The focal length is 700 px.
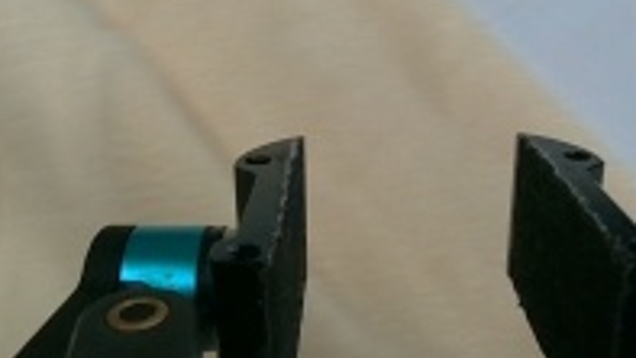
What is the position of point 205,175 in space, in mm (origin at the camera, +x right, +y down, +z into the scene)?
(-30, -1, 190)

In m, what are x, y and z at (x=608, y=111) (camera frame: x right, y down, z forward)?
(0.083, -0.019, 0.198)

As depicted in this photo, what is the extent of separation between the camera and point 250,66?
207 mm

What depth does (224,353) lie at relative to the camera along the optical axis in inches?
2.98

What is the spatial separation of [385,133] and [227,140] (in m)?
0.044

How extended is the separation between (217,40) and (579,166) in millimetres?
142

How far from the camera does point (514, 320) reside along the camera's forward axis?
0.170 meters

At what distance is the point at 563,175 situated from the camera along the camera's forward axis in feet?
0.291

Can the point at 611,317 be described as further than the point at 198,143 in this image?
No

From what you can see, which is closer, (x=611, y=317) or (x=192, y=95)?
(x=611, y=317)

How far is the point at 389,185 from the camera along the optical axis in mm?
187

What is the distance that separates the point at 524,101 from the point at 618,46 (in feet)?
0.123

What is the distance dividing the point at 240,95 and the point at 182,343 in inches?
5.65

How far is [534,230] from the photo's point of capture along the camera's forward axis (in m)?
0.099

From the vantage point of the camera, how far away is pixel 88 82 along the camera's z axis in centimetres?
20.5

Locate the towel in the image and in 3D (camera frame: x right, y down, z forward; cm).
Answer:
(59, 27), at (-7.9, -4.6, 21.6)

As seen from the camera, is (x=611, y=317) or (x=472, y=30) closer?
(x=611, y=317)

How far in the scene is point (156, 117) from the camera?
199 mm
